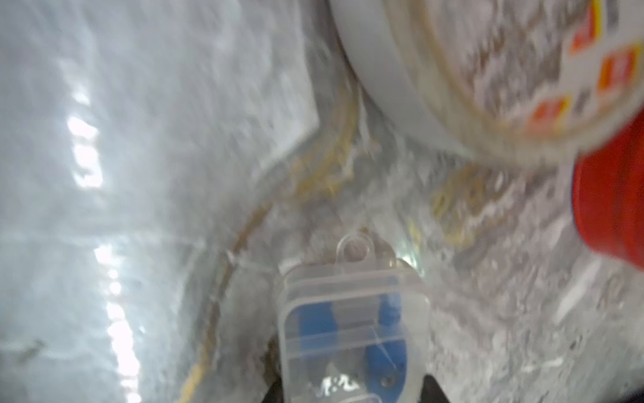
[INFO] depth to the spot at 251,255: 3.1 in
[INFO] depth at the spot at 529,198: 3.9 in
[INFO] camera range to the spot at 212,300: 3.2 in
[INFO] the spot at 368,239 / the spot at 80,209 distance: 2.7 in
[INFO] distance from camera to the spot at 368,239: 3.4 in
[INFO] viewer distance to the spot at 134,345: 3.1 in
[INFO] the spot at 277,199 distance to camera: 3.0 in
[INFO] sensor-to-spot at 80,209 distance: 2.7 in
